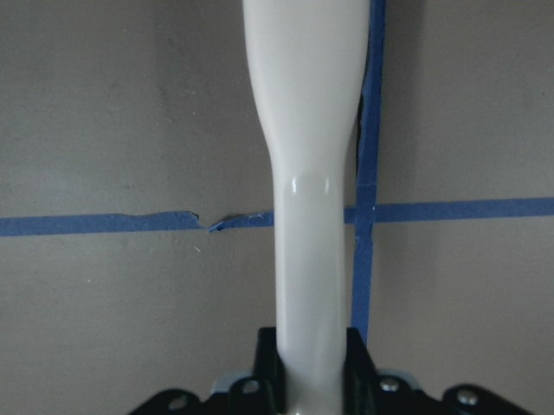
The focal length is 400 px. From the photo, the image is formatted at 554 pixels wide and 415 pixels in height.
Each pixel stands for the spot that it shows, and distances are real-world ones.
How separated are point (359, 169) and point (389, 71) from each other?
0.046 meters

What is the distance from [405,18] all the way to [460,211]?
97 mm

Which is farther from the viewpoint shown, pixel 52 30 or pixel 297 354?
pixel 52 30

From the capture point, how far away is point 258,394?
109mm

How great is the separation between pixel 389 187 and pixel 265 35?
0.109 meters

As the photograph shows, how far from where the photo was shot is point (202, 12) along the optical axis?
0.551ft

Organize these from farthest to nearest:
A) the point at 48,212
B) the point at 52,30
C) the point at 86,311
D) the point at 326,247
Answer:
the point at 86,311 → the point at 48,212 → the point at 52,30 → the point at 326,247

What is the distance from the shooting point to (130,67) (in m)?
0.175

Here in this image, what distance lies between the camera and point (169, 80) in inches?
6.99

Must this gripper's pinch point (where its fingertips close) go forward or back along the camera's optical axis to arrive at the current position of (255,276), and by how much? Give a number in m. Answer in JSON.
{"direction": "forward", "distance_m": 0.054}

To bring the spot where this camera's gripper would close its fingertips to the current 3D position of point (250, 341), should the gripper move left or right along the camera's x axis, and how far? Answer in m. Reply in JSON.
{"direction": "left", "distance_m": 0.029}

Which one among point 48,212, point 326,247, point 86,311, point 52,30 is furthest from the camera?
point 86,311

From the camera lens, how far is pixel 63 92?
178 mm

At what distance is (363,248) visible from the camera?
209 mm

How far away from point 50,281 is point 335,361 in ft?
0.543

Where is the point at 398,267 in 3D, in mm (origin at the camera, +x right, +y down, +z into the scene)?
(62, 34, 214)

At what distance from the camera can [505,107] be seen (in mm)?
185

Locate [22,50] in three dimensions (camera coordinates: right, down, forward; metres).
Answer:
(-0.112, -0.067, 0.172)

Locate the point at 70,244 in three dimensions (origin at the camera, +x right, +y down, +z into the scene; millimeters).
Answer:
(-108, 20, 205)

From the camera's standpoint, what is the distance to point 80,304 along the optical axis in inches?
8.58

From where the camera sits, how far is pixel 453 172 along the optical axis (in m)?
0.195

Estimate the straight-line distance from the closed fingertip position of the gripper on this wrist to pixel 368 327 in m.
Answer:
0.078

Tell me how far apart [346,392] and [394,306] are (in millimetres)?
95

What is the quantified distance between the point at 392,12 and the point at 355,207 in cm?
8.9

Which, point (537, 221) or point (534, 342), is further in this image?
point (534, 342)

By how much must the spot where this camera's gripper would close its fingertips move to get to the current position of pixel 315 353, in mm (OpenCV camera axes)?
(-1, -15, -38)

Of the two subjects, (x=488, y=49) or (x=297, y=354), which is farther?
(x=488, y=49)
